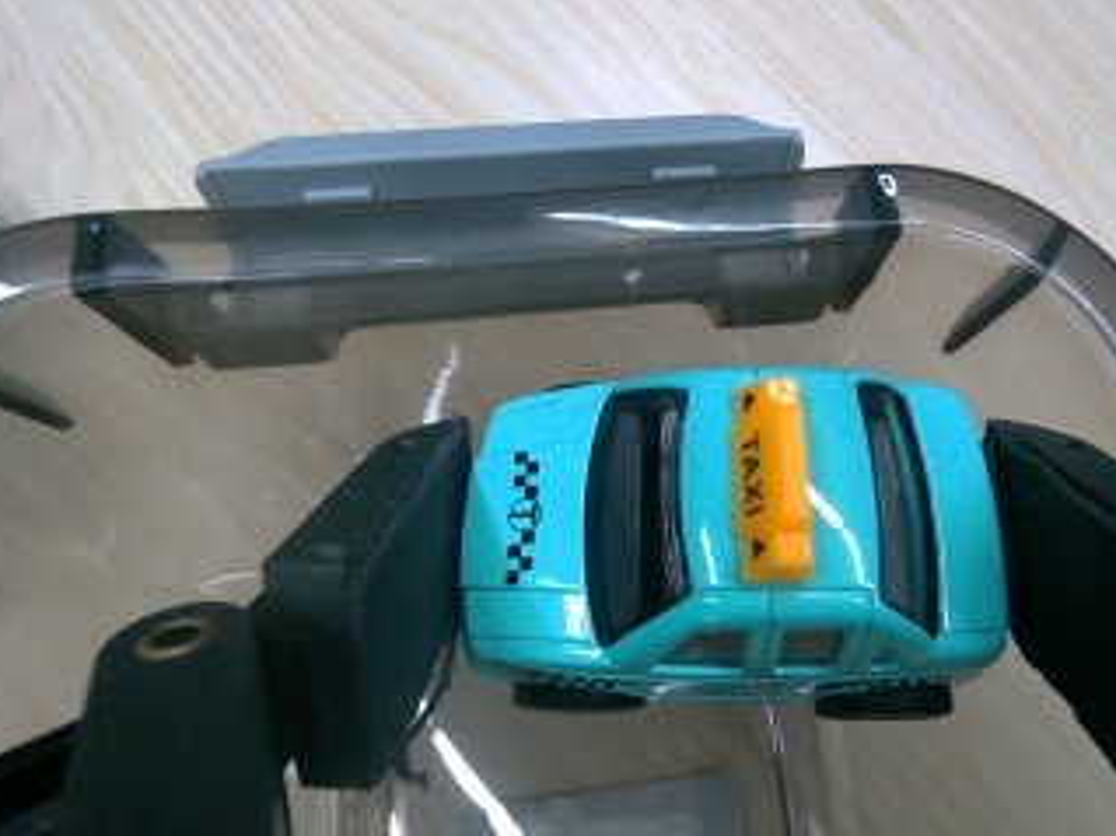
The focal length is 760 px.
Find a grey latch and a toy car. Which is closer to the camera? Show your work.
Grey latch: pixel (606, 152), depth ≈ 11.2 cm
Toy car: pixel (729, 547), depth ≈ 7.7 cm
Depths: 7.7 < 11.2
Closer: toy car
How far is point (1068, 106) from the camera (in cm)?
25.5
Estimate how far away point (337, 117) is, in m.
0.235
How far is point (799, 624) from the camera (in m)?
0.076
